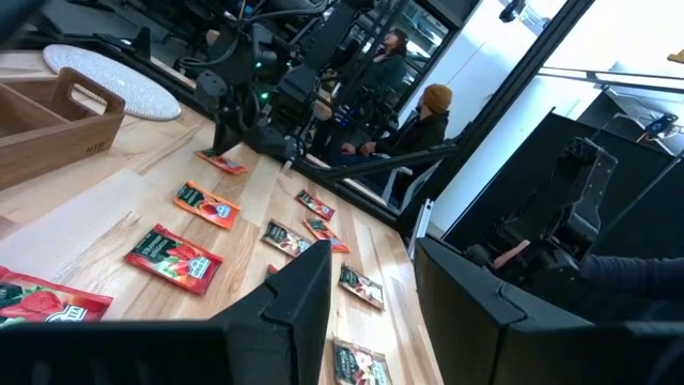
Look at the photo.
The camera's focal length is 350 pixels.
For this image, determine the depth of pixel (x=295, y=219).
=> 22.0 in
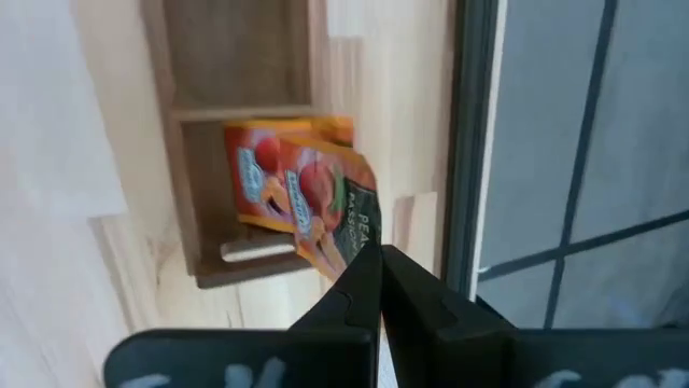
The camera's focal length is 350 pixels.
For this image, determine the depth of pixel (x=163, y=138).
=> 7.9 in
